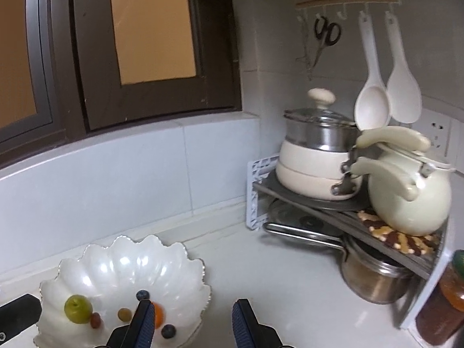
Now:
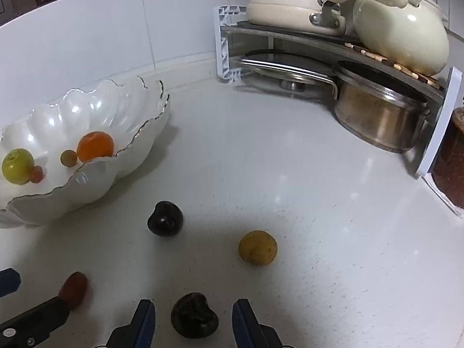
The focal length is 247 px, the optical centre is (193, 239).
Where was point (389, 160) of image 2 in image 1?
[380, 313]
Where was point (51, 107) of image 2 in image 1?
[103, 249]
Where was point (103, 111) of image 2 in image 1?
[149, 269]
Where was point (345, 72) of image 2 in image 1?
[353, 245]
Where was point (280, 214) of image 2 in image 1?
out of view
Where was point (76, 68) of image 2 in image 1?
[124, 212]
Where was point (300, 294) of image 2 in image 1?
out of view
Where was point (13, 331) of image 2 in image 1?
on the gripper
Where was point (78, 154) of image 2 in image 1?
hidden
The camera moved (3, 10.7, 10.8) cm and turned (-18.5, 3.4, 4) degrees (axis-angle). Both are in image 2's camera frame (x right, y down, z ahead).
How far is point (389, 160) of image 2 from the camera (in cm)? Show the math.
In image 1: (380, 313)
Lens distortion: too large to triangulate
Depth ≈ 24.6 cm
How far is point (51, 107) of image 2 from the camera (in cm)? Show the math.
In image 1: (103, 249)
Lens distortion: too large to triangulate
Depth ≈ 31.1 cm
